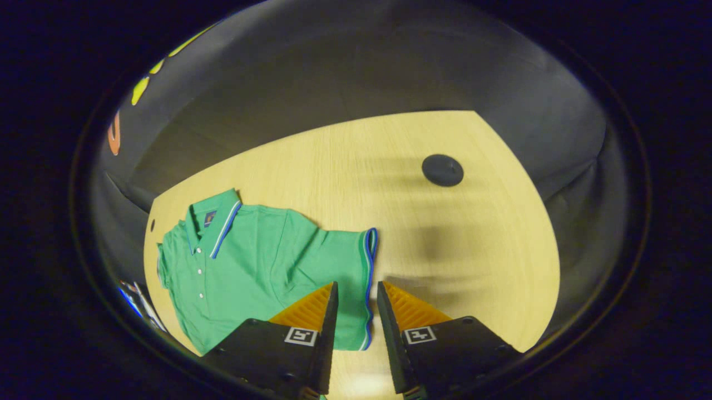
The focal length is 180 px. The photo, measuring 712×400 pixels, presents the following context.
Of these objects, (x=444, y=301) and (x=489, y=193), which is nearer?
(x=444, y=301)

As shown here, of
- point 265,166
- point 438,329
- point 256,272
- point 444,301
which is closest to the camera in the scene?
point 438,329

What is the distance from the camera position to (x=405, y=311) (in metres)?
0.092

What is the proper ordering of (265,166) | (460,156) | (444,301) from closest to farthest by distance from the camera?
(444,301), (460,156), (265,166)

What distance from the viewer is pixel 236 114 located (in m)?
0.201

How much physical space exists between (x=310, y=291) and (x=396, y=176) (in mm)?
182

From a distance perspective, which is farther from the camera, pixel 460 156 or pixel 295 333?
pixel 460 156

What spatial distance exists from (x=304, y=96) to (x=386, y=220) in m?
0.225

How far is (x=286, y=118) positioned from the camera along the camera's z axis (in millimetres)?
245

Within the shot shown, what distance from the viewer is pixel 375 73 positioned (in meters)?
0.174

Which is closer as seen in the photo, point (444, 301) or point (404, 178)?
point (444, 301)

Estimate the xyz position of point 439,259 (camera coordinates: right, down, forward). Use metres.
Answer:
(0.084, 0.063, 0.163)

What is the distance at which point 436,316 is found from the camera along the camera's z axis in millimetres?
80

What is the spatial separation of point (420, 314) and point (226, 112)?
0.364 m

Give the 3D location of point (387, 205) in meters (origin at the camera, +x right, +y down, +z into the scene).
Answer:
(0.034, 0.000, 0.199)

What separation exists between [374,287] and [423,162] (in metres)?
0.180

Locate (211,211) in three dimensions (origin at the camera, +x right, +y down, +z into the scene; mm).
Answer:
(-263, 14, 242)

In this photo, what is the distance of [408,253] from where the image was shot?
17.2 centimetres

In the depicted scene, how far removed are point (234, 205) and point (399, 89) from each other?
1.059ft

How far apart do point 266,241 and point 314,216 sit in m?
0.073

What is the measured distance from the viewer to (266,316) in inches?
5.89

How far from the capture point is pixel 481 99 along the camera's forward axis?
20.0 centimetres

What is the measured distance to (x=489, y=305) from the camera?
0.406ft
